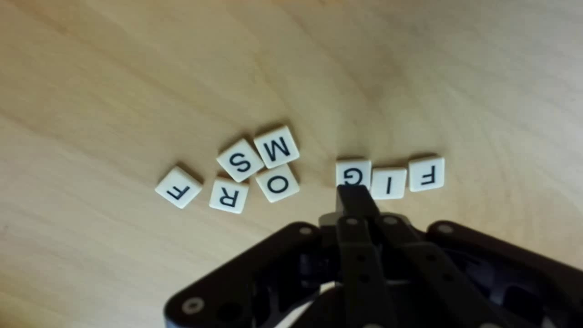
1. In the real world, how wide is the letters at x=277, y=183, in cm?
1.9cm
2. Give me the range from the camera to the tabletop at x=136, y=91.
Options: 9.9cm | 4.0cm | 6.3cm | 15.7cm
15.7cm
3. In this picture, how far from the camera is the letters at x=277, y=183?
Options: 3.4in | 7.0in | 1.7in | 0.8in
7.0in
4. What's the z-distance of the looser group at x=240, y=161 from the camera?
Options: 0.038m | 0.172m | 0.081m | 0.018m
0.172m
